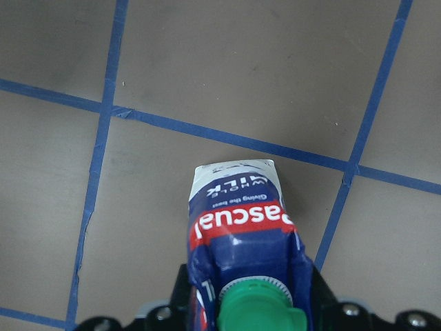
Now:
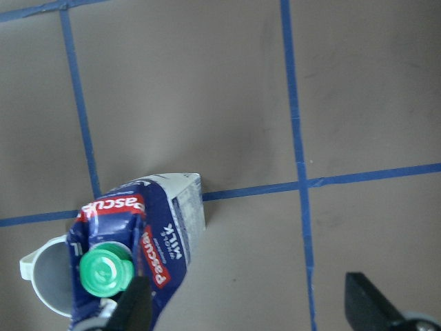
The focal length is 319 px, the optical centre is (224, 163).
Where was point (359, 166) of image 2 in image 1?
[177, 111]
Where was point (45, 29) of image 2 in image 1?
out of view
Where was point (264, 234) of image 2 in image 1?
[44, 152]
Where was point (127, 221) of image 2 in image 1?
moved
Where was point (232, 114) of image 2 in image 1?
out of view
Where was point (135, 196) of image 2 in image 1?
moved
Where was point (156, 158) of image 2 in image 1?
out of view
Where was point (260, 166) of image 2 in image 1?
[60, 66]
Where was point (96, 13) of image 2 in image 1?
out of view
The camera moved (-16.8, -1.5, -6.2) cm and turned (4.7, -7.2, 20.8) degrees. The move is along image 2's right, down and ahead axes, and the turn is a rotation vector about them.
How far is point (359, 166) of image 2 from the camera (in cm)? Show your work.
Match in image 1: (177, 111)
Lens distortion: small
With the camera's turn undone = (177, 111) rotated by (-4.7, 7.2, -20.8) degrees = (206, 150)
Shift in x = 206 − 359 = -153 px
Pixels from centre = 206 − 224 = -18 px
Depth = (focal length × move right − pixels from centre × move ahead) ÷ shift = (319 × (-16.8) − (-18) × (-6.2)) ÷ (-153) = (-5359.2 − 111.6) ÷ (-153) = -5470.8 ÷ (-153) = 35.8 cm
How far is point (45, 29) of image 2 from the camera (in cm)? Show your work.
Match in image 1: out of view, so can't triangulate
Depth by eye ≈ 35.8 cm
